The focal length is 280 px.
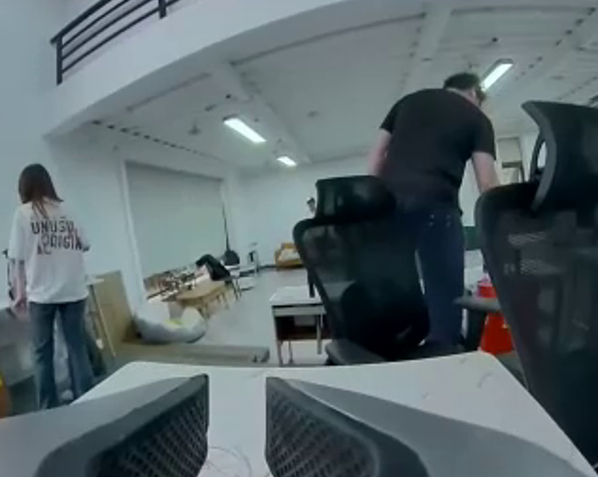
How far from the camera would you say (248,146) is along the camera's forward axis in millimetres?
4922

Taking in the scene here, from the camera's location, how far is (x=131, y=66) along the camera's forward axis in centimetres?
178.6

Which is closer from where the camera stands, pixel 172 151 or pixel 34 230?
pixel 34 230

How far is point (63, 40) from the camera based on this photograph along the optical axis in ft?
6.862

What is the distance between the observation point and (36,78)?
6.346ft

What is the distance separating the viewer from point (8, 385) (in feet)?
4.211

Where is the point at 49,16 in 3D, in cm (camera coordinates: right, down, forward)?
(-271.6, -266.1, 198.2)

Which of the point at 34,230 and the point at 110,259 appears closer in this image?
the point at 34,230

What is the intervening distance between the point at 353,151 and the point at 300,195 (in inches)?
58.22

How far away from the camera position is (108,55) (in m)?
1.797

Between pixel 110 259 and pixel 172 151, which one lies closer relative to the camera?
pixel 110 259

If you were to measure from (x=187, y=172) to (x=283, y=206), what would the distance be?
230.0 centimetres

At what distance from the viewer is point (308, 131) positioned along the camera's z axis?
4636 mm

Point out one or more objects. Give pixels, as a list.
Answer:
- black office chair (580, 285)

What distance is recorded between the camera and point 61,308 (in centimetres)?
129.7

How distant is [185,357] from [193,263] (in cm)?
255.9

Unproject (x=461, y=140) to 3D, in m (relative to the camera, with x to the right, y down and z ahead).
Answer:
(0.768, -0.450, 1.252)

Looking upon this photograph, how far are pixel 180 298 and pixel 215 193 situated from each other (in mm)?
3053
